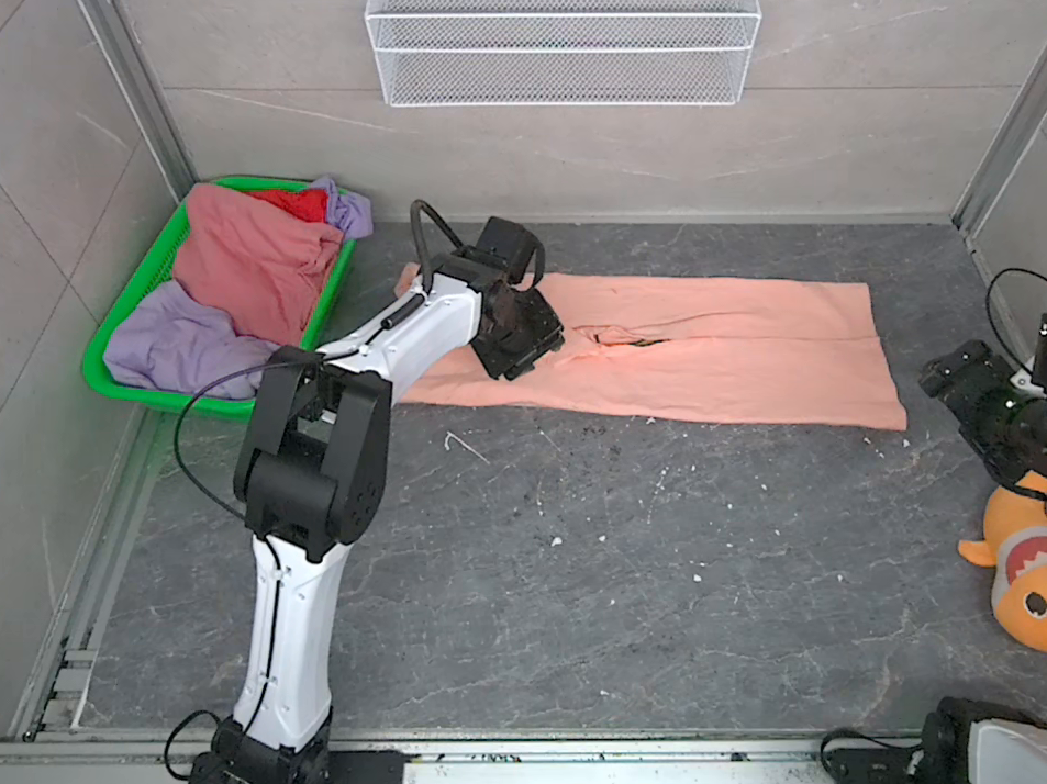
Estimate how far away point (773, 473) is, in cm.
96.8
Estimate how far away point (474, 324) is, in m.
0.734
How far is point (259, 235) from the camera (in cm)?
105.2
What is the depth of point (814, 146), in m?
1.168
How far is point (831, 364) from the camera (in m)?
1.062
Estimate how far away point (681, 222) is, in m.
1.237
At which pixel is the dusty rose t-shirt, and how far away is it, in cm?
(264, 266), 107.0 cm
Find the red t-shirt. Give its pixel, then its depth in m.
(312, 204), 1.077 m
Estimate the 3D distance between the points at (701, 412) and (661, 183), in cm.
37.2
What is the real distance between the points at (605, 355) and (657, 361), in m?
0.069
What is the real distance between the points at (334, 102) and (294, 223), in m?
0.177
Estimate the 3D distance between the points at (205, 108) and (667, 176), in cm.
66.4
